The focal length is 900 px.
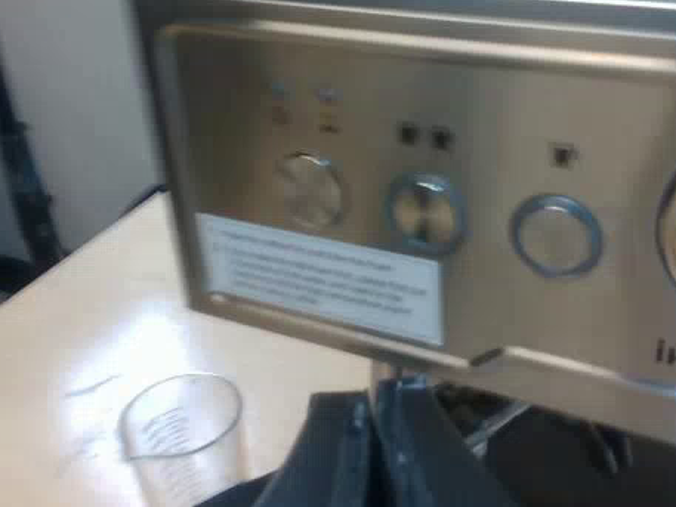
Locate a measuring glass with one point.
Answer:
(182, 444)

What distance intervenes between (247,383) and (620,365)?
0.40m

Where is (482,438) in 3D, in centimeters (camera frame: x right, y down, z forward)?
(4.1, 5.2, 25.6)

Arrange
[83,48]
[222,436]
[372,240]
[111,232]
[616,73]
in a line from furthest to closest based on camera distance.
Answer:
1. [83,48]
2. [111,232]
3. [222,436]
4. [372,240]
5. [616,73]

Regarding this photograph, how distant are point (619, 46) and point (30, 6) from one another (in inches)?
53.51

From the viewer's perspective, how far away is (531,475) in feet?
0.97

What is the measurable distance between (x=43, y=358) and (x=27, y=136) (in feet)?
2.25

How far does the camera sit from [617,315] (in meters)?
0.19

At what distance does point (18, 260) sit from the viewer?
1930 millimetres

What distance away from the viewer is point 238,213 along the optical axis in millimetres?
233

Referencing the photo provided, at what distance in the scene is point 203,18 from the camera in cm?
20.7

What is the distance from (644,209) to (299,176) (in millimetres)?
81

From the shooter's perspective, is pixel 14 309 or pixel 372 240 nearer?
pixel 372 240

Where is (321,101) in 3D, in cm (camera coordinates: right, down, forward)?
(-0.4, -3.4, 20.4)

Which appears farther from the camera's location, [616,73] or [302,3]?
[302,3]

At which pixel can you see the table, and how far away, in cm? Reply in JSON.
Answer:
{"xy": [15, 393], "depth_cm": 58.4}

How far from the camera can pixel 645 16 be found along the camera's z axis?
0.537 feet

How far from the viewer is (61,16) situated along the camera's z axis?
53.68 inches

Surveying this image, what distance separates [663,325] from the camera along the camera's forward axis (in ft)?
0.62
